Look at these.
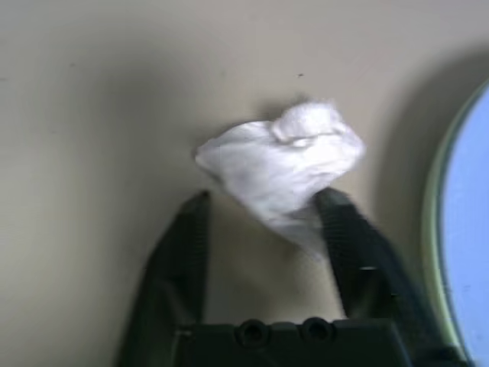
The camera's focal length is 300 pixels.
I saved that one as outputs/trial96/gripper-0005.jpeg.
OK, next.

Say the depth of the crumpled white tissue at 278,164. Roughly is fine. 11 centimeters
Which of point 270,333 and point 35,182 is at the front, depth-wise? Point 270,333
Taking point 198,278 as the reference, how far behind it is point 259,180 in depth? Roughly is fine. 2 centimeters
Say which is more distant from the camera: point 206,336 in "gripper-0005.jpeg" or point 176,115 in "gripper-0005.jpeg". Point 176,115 in "gripper-0005.jpeg"
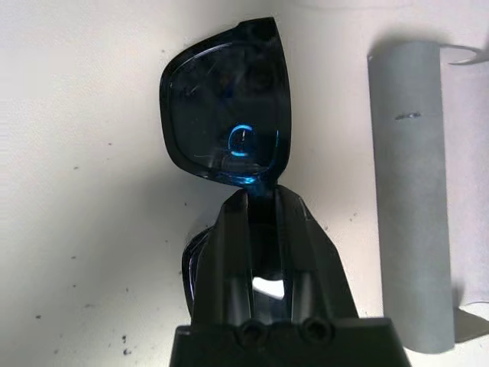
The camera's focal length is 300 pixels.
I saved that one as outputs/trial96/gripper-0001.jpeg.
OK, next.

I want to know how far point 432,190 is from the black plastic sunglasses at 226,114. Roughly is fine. 11 centimeters
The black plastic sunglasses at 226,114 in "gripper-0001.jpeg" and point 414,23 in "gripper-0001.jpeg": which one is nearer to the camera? The black plastic sunglasses at 226,114 in "gripper-0001.jpeg"
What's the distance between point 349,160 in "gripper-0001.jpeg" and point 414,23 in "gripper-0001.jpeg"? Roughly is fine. 9 centimeters
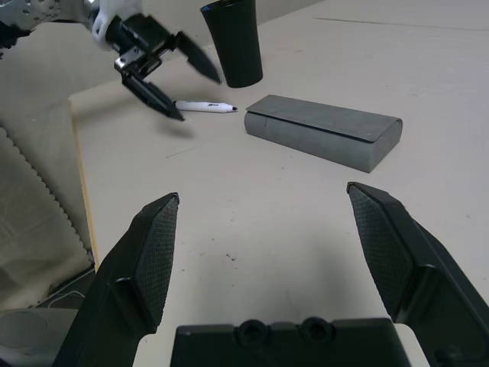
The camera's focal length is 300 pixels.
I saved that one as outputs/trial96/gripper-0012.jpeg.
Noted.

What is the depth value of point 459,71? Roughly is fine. 34 centimeters
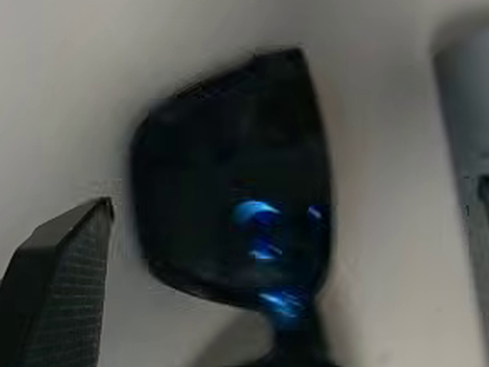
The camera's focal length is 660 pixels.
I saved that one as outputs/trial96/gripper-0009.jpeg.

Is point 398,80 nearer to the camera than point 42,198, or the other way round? Point 42,198
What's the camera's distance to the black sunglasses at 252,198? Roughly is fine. 18 centimeters
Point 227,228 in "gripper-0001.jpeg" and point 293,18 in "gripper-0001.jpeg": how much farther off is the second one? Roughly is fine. 5 centimeters
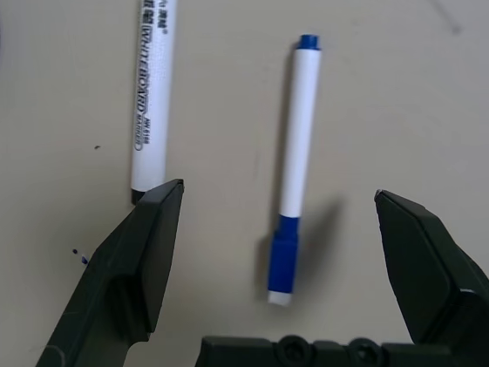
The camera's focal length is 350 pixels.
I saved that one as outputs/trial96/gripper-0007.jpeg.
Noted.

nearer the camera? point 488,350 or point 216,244 Point 488,350
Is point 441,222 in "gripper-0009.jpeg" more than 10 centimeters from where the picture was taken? Yes
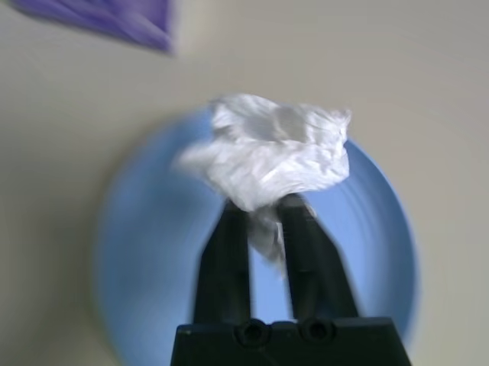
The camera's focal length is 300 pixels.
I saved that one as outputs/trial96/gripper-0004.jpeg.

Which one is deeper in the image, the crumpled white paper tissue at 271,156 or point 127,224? Point 127,224
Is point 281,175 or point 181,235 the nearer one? Point 281,175
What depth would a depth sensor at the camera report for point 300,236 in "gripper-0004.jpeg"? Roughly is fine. 9 centimeters
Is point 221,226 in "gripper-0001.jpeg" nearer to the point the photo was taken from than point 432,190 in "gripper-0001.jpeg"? Yes
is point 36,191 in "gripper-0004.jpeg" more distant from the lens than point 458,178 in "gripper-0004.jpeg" No
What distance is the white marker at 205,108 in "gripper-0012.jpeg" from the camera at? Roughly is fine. 39 centimeters
